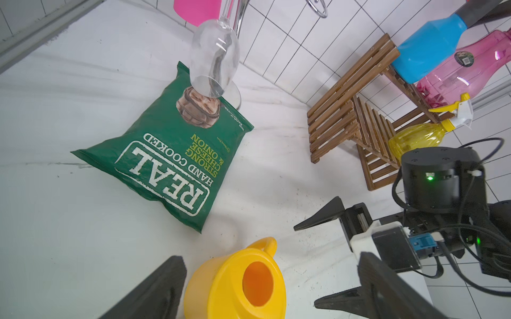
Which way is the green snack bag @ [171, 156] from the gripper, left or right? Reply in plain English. With the gripper as reference, the green snack bag sits to the left.
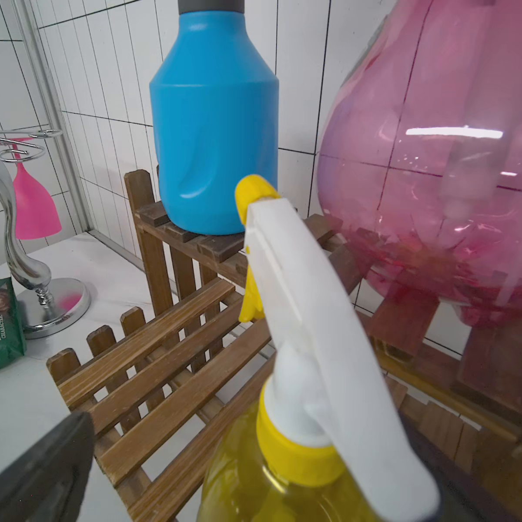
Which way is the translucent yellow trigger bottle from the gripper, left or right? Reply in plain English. With the gripper as reference, the translucent yellow trigger bottle sits to the right.
